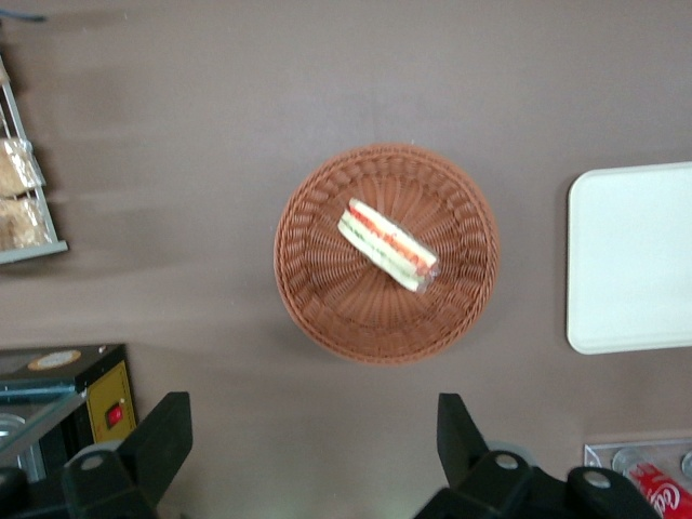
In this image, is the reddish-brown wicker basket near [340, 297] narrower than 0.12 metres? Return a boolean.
false
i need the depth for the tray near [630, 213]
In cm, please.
58.4 centimetres
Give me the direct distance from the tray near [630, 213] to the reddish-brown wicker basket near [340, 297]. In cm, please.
42.5 centimetres
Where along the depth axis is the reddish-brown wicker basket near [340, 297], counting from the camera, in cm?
60.0 centimetres
